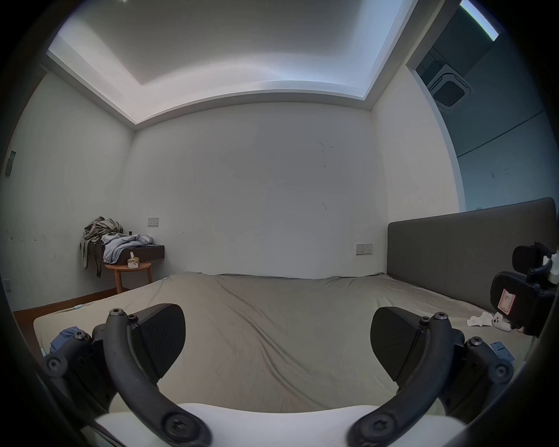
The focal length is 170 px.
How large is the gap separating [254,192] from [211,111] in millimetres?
1192

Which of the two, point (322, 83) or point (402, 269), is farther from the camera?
point (322, 83)

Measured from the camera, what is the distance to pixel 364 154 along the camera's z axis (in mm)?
1477

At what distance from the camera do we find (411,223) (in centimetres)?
101.6

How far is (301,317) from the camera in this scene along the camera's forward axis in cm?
70.6

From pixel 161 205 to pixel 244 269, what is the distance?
1.152 m

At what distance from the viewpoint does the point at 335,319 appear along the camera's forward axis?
66.1 cm

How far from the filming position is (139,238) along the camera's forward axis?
1.132m

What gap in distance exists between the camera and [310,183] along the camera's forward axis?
147.8cm

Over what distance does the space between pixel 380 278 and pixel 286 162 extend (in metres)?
1.375

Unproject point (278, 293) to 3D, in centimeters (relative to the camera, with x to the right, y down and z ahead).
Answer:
(-1.0, 45.4, 103.2)

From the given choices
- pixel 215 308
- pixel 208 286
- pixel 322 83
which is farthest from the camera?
pixel 322 83

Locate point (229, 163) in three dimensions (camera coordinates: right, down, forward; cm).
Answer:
(-49.4, -59.8, 151.7)

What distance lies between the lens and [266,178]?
1.495 metres

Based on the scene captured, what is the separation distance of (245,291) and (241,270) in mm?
427

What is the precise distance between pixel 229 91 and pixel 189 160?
0.937m

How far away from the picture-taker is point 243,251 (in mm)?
1466

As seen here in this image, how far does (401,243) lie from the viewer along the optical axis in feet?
3.760

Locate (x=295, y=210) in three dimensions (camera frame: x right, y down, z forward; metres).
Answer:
(0.136, -0.128, 1.469)

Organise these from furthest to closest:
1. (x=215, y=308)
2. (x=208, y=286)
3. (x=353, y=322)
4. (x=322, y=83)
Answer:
(x=322, y=83)
(x=208, y=286)
(x=215, y=308)
(x=353, y=322)

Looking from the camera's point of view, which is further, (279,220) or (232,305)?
(279,220)

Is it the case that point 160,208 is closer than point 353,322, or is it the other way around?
point 353,322

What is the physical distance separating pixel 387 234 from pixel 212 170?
6.003 feet
